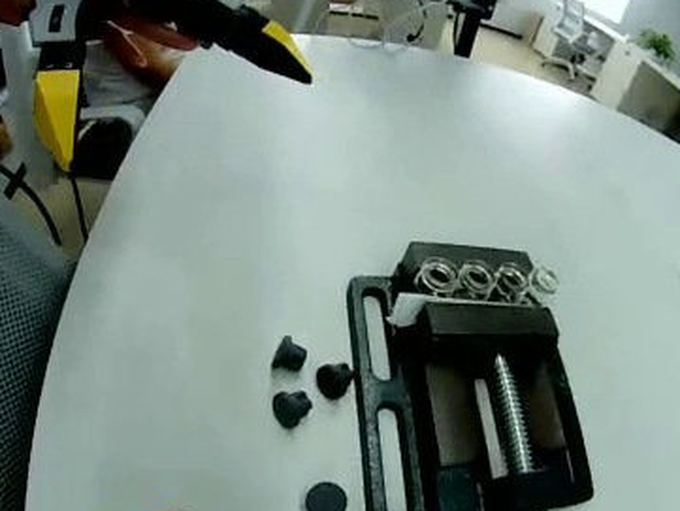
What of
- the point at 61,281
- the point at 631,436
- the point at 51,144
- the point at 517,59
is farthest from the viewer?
the point at 517,59

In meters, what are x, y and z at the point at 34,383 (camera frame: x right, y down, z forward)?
(-0.197, 0.073, 0.192)

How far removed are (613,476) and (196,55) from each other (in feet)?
2.062

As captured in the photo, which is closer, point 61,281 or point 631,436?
point 631,436

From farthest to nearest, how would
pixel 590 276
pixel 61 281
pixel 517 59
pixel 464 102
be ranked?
1. pixel 517 59
2. pixel 464 102
3. pixel 590 276
4. pixel 61 281

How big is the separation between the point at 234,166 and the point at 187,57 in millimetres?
292

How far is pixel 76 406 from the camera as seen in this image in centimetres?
16.7

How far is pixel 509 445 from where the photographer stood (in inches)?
6.02

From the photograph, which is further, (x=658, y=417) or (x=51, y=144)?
(x=658, y=417)

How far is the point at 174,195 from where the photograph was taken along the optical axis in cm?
28.1

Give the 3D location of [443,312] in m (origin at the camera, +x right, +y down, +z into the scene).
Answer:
(0.050, 0.026, 0.186)

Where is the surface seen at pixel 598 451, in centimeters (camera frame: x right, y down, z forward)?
(16.2, 11.1, 18.6)

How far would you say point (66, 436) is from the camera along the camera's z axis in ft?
0.509

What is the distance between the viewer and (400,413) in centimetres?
18.7

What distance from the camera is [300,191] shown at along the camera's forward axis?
0.297 m

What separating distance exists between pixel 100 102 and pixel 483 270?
37.10 inches

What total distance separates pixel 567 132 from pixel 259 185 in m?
0.443

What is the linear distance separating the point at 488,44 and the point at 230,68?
3890 mm

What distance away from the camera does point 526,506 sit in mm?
126

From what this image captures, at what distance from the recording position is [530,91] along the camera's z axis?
566mm

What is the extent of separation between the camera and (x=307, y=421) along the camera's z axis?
0.599ft

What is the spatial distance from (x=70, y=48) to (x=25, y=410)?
8.32 inches

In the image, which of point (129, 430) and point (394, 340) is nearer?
point (129, 430)
